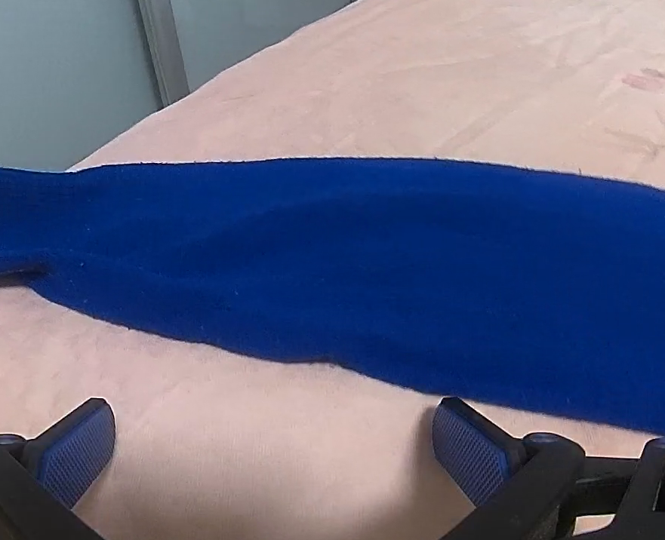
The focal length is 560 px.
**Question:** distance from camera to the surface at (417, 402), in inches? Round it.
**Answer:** Roughly 6 inches.

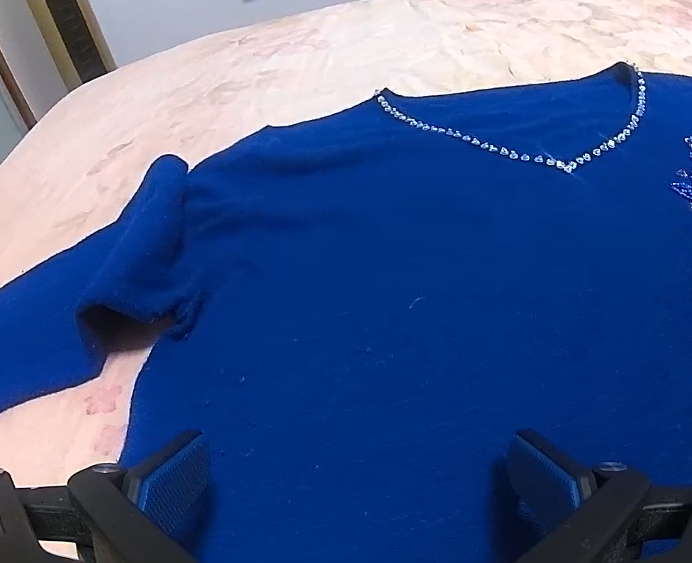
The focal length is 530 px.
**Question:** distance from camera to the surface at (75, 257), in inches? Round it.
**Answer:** Roughly 12 inches.

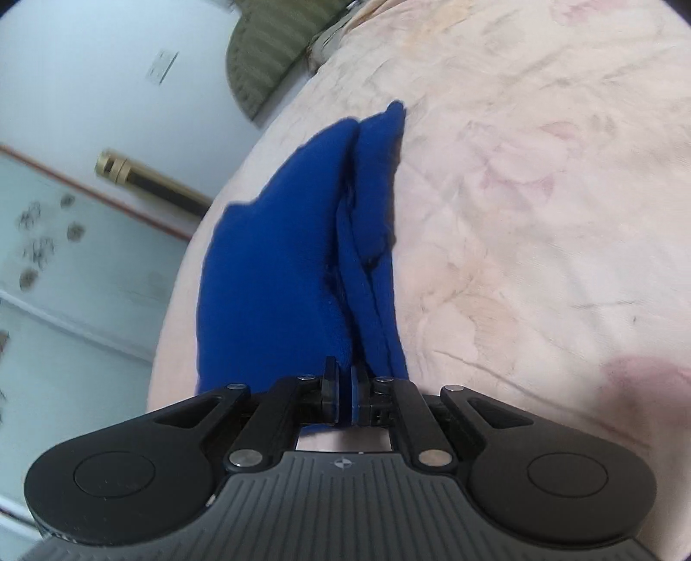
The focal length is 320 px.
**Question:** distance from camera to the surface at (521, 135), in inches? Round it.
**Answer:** Roughly 5 inches.

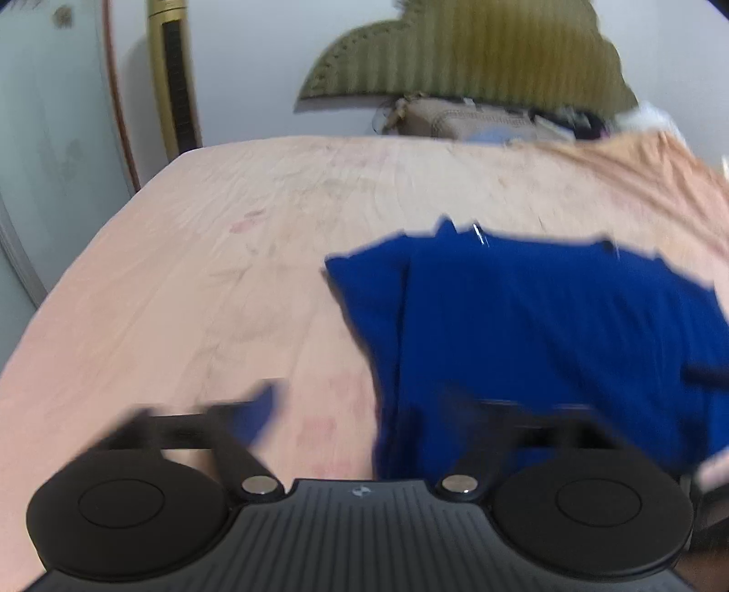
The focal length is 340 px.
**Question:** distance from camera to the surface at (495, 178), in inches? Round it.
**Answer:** Roughly 18 inches.

